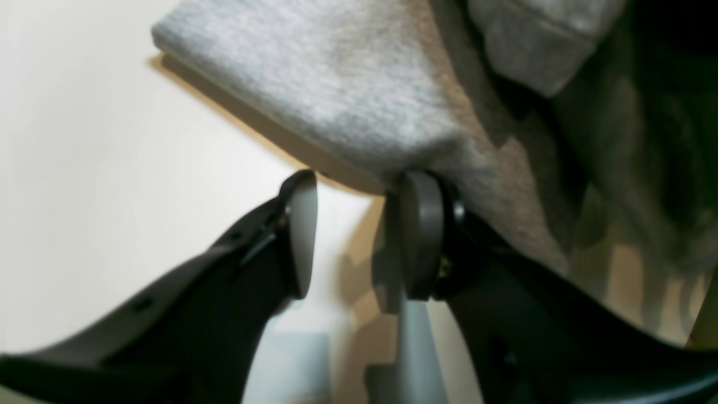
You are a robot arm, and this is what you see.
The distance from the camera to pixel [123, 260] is 11 centimetres.
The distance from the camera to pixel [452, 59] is 12 centimetres.
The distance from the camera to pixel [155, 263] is 11 centimetres.
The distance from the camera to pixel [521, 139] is 12 centimetres.
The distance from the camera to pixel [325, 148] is 11 centimetres.
